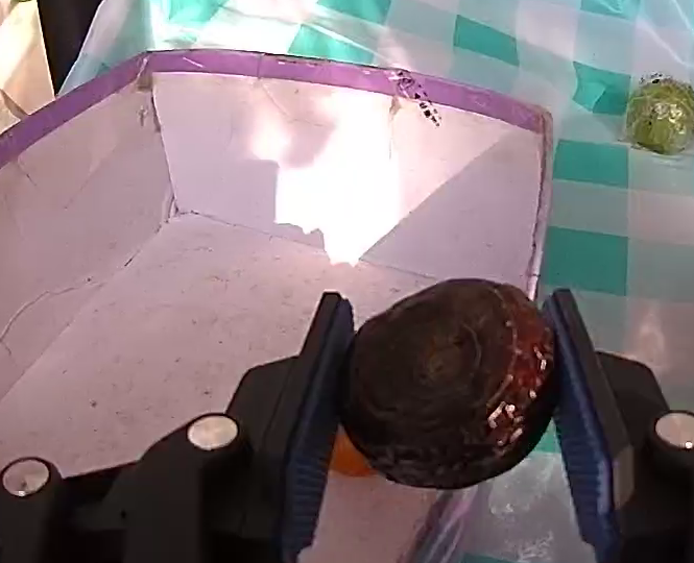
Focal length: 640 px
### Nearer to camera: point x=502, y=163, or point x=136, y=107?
Point x=502, y=163

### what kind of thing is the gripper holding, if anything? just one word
fruit

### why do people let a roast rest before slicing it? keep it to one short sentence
resting helps the meat hold onto its juices when you cut it.

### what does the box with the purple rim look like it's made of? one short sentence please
it looks like it's made of cardboard.

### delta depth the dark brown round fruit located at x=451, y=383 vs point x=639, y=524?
~36 mm

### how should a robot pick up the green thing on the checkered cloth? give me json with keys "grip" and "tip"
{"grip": "gentle, from both sides", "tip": "close slowly so it doesn't roll away or get bruised"}

